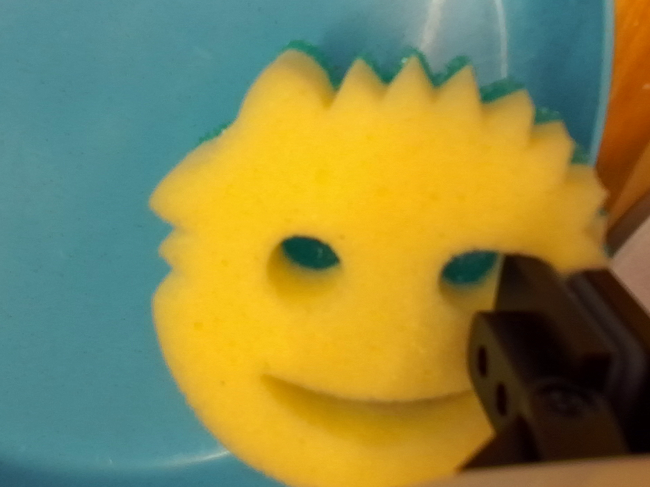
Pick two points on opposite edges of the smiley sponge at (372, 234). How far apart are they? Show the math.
Actual size ≈ 9.4 cm
Opposite edges: (232, 451), (475, 78)
Size in pixels = sqrt((475 - 232)^2 + (451 - 78)^2) = 445 px
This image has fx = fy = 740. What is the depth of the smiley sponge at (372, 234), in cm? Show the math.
Depth = focal length * actual size / size in pixels = 740 * 9.4 / 445 = 15.6 cm
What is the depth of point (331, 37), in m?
0.193
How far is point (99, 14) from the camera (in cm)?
18.6
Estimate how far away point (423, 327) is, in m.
0.154
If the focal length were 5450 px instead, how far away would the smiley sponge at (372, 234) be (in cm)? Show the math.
Depth = focal length * actual size / size in pixels = 5450 * 9.4 / 445 = 115.1 cm
